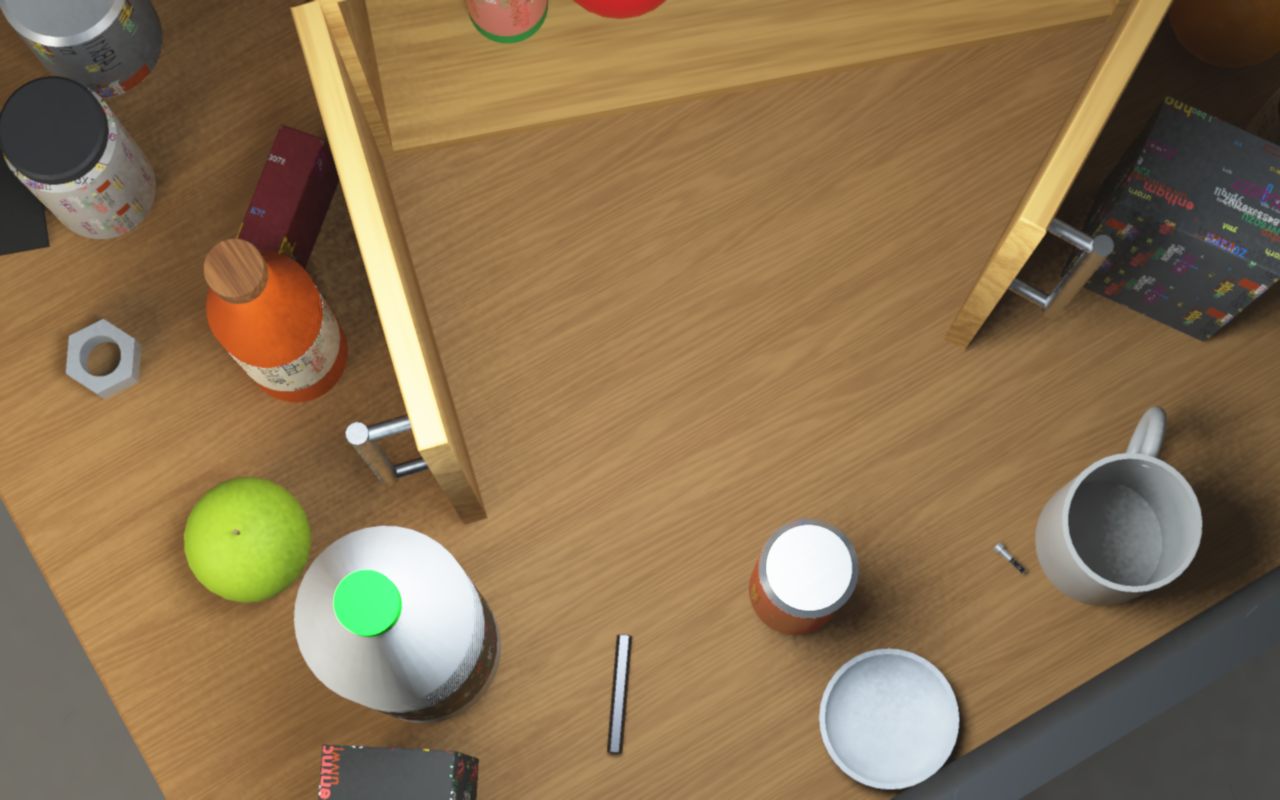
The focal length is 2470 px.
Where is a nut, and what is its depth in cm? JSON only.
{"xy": [84, 347], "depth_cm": 145.0}
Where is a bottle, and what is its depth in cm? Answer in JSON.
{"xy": [397, 625], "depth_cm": 114.7}
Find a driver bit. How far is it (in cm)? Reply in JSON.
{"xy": [619, 694], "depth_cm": 142.3}
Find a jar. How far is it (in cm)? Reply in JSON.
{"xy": [76, 157], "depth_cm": 134.2}
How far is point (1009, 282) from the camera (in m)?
1.276
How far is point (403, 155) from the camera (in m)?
1.483
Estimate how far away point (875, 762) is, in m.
1.420
